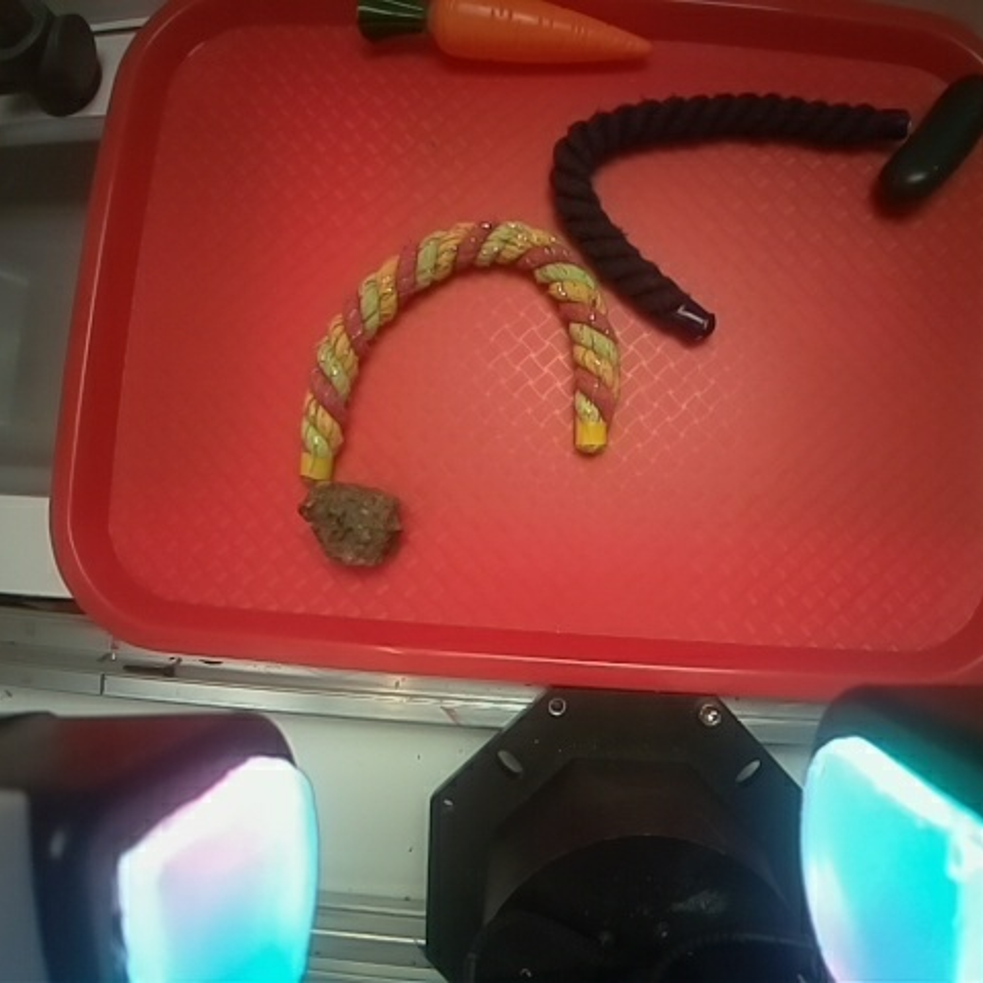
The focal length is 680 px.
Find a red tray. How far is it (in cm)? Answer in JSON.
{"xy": [836, 533], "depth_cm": 27.4}
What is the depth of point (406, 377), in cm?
28.1
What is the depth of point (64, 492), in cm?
27.0
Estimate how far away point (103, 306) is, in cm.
28.2
